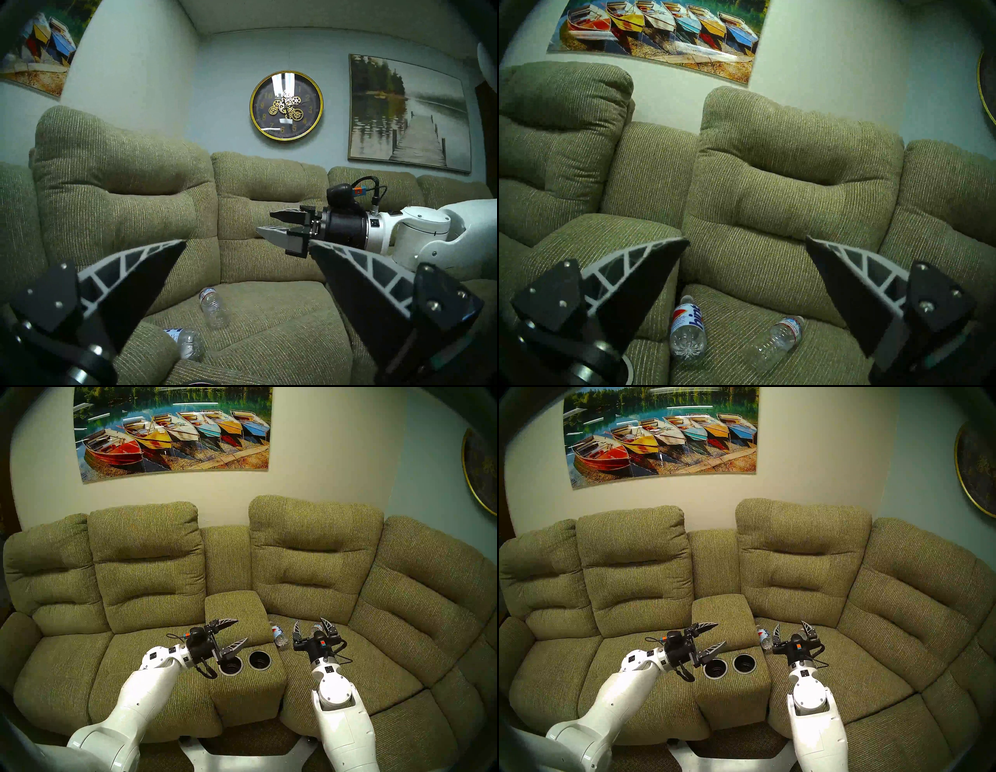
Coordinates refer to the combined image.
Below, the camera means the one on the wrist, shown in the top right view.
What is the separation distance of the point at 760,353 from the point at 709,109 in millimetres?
719

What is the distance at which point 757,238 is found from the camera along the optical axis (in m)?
0.587

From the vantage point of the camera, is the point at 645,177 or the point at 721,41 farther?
the point at 721,41

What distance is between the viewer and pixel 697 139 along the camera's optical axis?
76.9 cm

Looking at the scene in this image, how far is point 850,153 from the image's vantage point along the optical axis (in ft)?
1.838

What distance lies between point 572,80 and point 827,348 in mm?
1062

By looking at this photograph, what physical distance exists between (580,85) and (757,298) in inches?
33.35

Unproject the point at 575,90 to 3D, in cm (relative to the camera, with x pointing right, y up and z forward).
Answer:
(-52.5, 30.7, 47.4)

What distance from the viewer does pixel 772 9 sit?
0.885 meters

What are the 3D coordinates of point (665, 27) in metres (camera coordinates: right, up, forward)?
(-0.397, 0.812, 0.808)

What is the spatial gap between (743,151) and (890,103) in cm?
122.7

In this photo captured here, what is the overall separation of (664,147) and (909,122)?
5.025 ft

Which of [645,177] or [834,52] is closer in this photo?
[645,177]

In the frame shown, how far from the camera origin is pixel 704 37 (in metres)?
0.864

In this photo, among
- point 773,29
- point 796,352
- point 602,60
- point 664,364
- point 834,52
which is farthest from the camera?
point 834,52

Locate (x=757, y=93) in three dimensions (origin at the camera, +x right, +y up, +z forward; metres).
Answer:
(0.068, 0.523, 0.996)

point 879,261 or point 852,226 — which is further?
point 852,226

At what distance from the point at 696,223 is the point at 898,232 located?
610mm

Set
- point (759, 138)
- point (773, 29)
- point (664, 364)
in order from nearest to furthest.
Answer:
point (664, 364) → point (759, 138) → point (773, 29)

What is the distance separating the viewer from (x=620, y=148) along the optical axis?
2.079 feet

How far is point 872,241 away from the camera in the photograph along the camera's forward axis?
20.00 inches

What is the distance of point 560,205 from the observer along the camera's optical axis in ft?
1.559

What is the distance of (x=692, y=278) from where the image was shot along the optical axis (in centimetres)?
59.4
